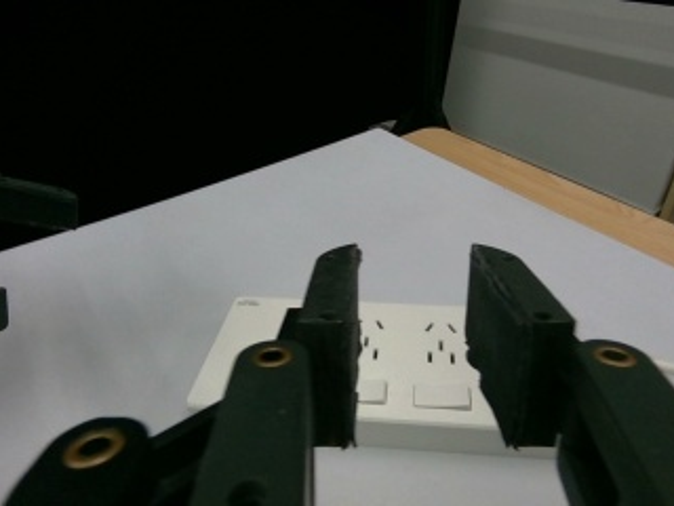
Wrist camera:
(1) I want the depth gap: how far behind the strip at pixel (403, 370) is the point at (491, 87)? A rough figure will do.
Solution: 1.30 m
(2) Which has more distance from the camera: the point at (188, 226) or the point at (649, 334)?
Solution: The point at (188, 226)
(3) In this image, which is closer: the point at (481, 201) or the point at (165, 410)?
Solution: The point at (165, 410)
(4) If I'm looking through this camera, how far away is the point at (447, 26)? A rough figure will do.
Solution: 1.39 m
